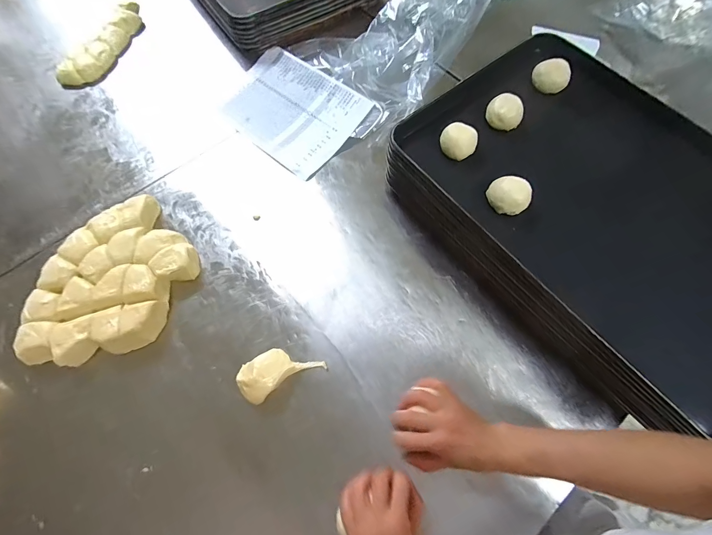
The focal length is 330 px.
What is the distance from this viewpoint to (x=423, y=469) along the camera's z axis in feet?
1.441

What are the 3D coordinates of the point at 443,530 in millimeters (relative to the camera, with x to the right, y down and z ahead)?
(112, 339, 430)

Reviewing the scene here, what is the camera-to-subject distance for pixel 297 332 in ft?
1.690

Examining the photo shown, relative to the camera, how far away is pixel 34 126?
650 millimetres

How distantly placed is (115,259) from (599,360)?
2.315 feet

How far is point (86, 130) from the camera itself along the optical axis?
65.3 centimetres

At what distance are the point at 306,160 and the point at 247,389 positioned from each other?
0.413 m

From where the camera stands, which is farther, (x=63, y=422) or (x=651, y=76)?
(x=651, y=76)

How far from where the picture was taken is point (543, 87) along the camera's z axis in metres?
0.584

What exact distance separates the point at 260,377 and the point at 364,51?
2.199ft

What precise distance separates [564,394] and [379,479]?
286mm

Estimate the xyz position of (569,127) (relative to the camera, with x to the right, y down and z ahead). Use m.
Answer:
(0.384, -0.252, 0.599)

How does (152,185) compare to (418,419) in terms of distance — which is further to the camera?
(152,185)

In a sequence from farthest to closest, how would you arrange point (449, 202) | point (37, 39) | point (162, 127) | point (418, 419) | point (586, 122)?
point (37, 39), point (162, 127), point (586, 122), point (449, 202), point (418, 419)

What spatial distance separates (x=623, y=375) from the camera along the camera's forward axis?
40.8 centimetres

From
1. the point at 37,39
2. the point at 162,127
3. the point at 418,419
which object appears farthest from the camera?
the point at 37,39

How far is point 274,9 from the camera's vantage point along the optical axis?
678 mm

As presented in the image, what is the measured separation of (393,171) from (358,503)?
0.476 metres

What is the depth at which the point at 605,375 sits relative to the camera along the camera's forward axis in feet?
1.420

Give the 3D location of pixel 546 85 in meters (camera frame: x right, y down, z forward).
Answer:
(0.332, -0.317, 0.580)

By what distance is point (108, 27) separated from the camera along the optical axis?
73.4 centimetres

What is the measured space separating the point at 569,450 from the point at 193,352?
0.505 m

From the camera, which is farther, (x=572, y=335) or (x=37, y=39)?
(x=37, y=39)
